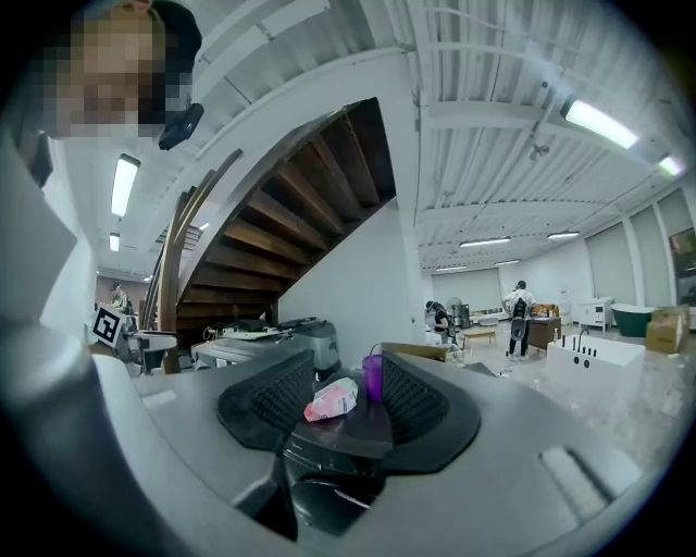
Measured from the camera, the spot at column 393, row 225 is 182 centimeters away.
The photo places the spot at column 408, row 277 at a depth of 172 centimeters.
Comparing how far the spot at column 281, row 298 and the spot at column 406, row 256 are from the camera, the farther is the spot at column 281, row 298.
